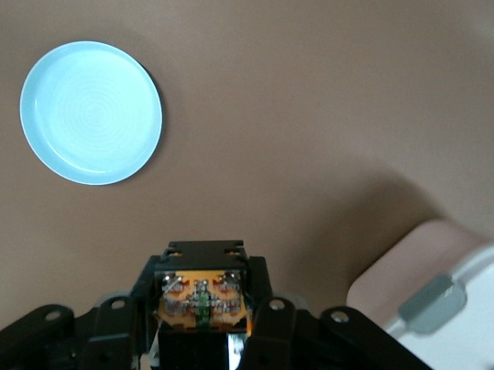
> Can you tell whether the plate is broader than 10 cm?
yes
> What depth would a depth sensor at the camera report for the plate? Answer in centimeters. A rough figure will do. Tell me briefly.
The camera is separated from the plate by 47 cm.
